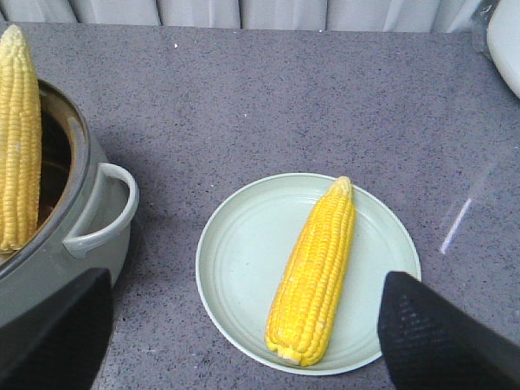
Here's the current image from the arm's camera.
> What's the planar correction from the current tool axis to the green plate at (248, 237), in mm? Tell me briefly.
Shift 3 mm to the left and 119 mm down.
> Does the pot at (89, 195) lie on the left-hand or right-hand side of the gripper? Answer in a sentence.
To reach the pot at (89, 195), the hand has to go left.
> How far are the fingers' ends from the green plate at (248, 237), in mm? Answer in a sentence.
Measured from the fingertips, the green plate at (248, 237) is 296 mm away.
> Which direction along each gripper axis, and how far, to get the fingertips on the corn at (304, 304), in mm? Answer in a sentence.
It's 41 mm to the right, 130 mm down and 178 mm forward.
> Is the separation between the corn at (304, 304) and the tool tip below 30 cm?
Yes.
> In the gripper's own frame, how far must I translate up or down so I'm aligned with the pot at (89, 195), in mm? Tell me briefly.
You'd move 40 mm down.
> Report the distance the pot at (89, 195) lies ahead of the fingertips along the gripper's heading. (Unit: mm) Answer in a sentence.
Along the gripper's pointing direction, the pot at (89, 195) lies ahead of the fingertips by 185 mm.
